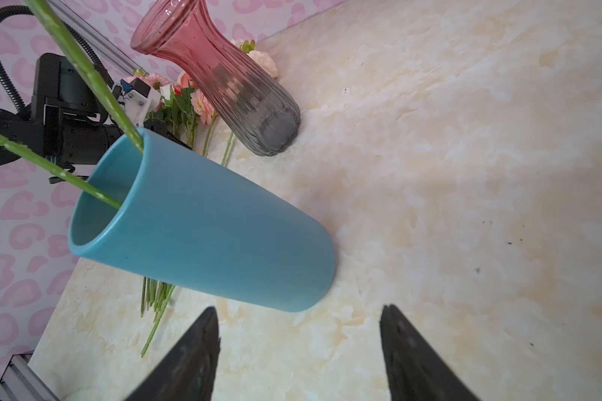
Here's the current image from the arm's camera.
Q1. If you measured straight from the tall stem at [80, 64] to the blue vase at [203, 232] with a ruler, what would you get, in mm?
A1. 94

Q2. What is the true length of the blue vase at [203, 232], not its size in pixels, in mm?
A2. 209

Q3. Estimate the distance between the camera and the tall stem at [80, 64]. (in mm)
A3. 110

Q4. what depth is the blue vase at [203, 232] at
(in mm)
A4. 147

